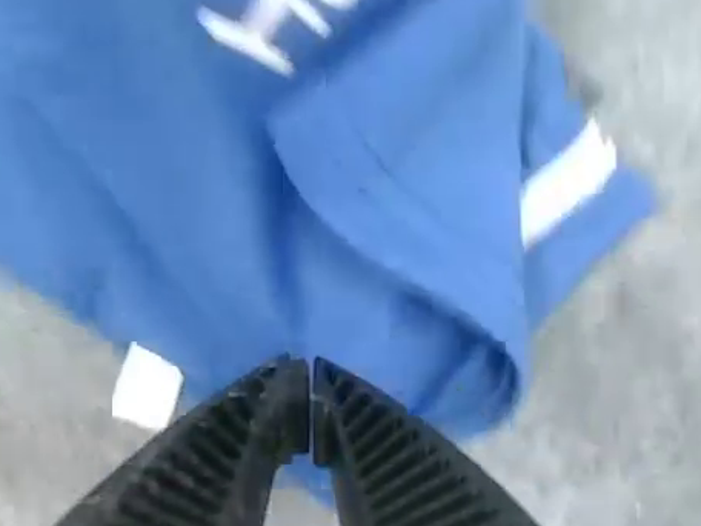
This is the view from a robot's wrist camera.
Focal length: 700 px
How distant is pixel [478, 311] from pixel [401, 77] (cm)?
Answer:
5.7
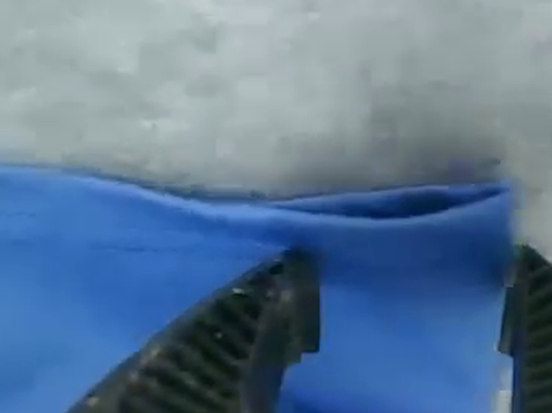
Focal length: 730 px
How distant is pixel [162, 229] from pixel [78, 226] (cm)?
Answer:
1.5
